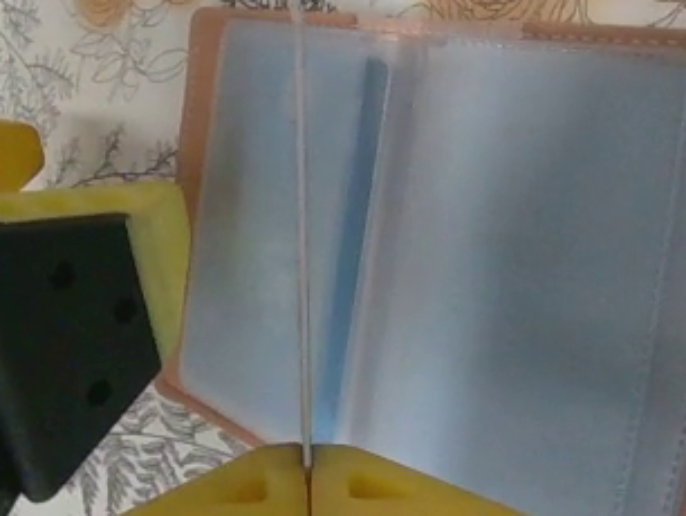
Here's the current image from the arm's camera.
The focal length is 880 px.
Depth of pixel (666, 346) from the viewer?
Approx. 140 millimetres
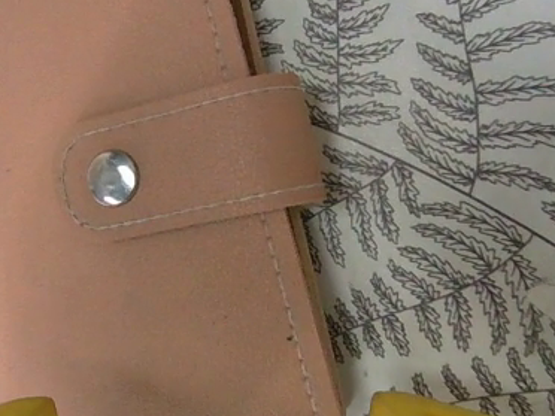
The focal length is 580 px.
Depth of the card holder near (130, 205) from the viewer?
Approx. 99 millimetres
